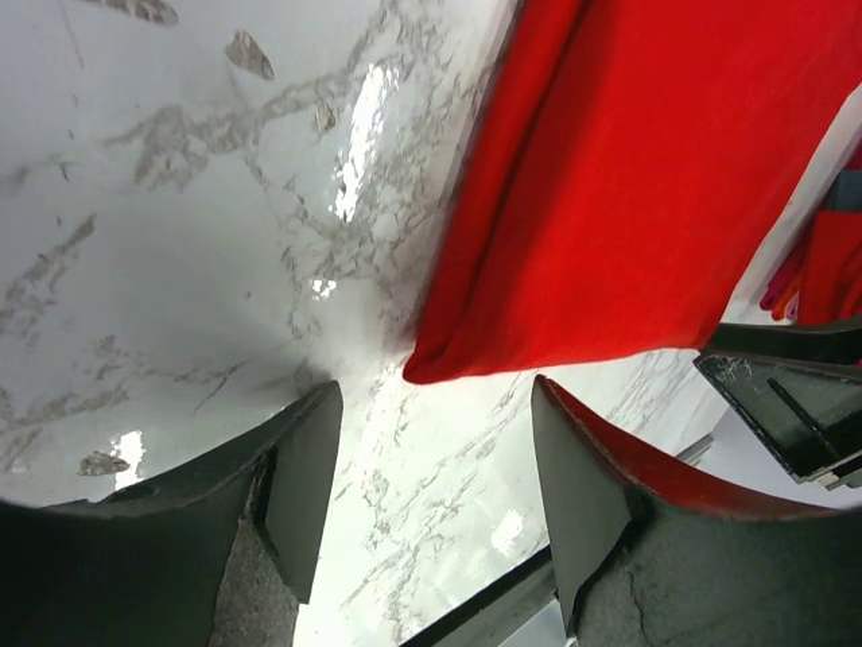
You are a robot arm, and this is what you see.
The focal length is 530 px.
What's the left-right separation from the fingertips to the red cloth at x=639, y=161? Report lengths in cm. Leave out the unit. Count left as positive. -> -6.5
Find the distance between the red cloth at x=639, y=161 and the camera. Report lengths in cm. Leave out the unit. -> 16.5
